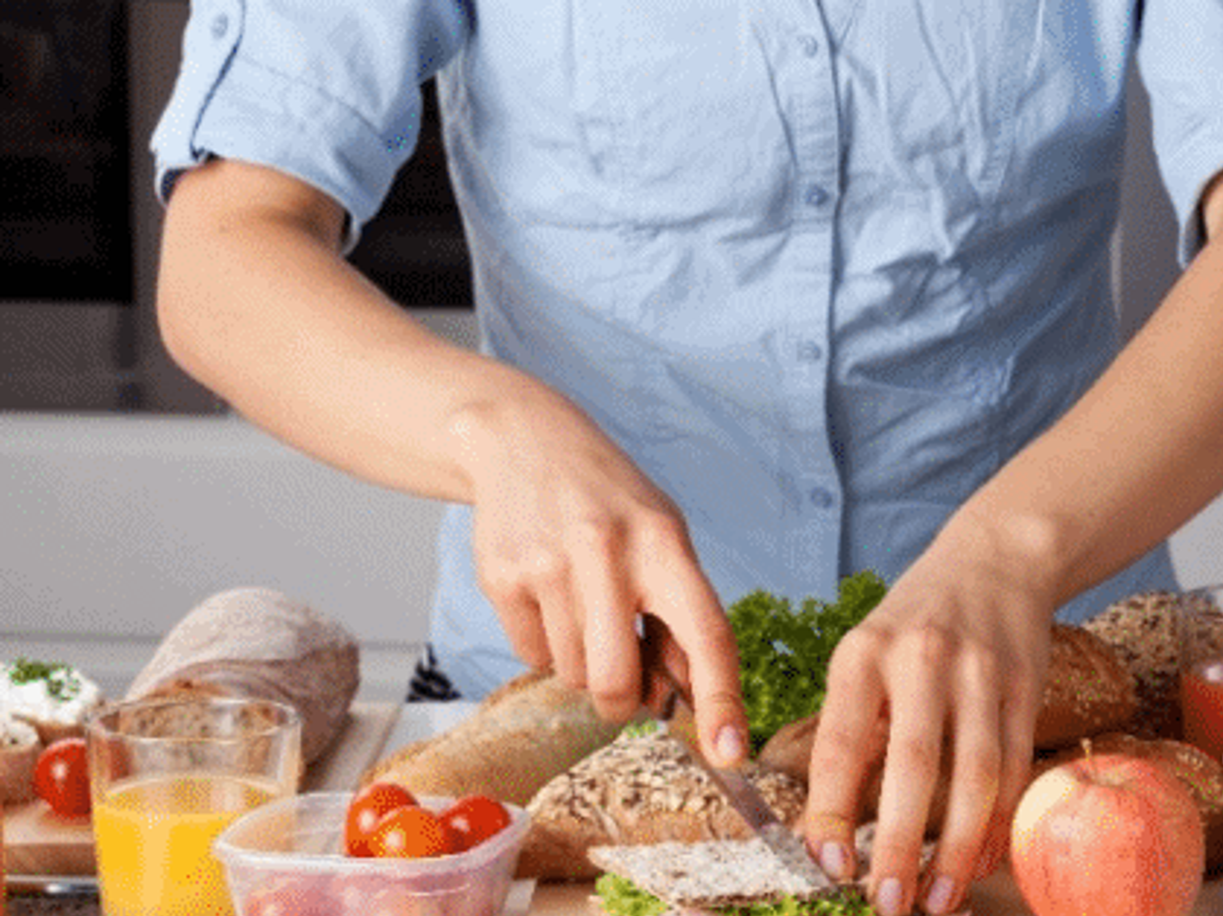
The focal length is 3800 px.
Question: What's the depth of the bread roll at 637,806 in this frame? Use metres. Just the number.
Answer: 1.61

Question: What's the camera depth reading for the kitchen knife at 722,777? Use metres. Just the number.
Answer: 1.55

